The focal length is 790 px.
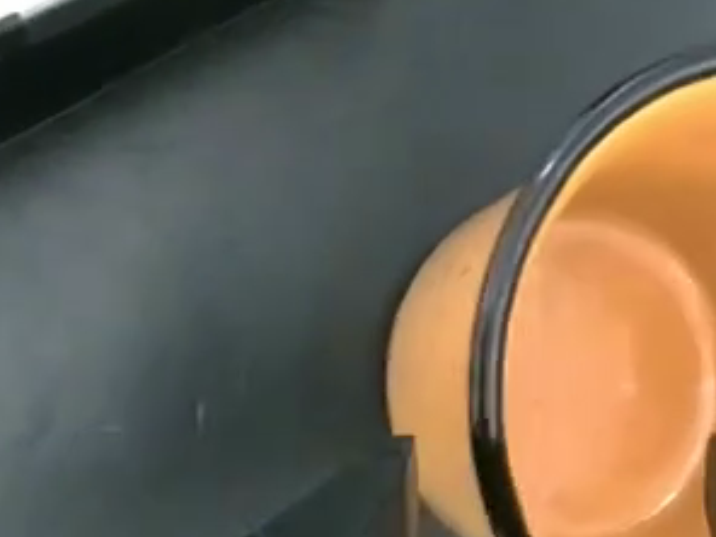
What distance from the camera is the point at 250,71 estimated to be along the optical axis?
19.9 cm

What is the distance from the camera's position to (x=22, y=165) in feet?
0.61

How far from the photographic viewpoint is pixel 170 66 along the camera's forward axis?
0.643 feet

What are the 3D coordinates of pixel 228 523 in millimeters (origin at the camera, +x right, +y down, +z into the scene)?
(-29, 59, 184)

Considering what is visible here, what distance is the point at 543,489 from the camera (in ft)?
0.64

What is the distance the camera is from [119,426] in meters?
0.18

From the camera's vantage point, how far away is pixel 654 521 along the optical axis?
194mm

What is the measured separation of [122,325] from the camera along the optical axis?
18.6 centimetres

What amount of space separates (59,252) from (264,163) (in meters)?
0.05

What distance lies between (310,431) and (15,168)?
86 millimetres

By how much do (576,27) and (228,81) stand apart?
0.10m

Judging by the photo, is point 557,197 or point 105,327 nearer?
point 557,197

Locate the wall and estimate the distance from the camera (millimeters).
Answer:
(494, 465), 106 millimeters

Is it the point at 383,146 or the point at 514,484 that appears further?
the point at 383,146

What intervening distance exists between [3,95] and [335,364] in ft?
0.29

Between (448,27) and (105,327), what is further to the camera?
(448,27)

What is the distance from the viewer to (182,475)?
184 millimetres

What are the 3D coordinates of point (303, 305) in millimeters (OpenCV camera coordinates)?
(-12, 9, 194)
